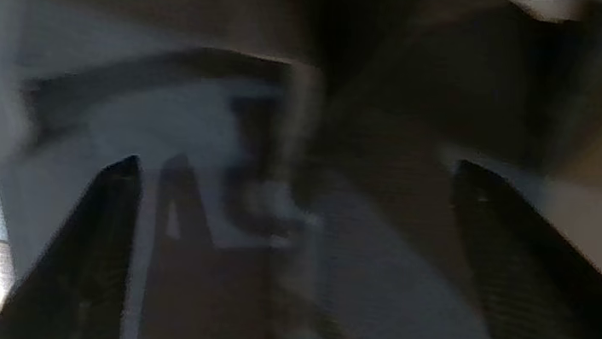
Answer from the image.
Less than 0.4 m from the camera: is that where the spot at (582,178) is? yes
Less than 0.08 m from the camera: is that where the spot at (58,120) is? no
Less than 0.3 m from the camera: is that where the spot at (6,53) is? yes
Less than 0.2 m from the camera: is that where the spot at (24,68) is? yes
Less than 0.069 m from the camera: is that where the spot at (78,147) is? no
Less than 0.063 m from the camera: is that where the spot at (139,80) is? no
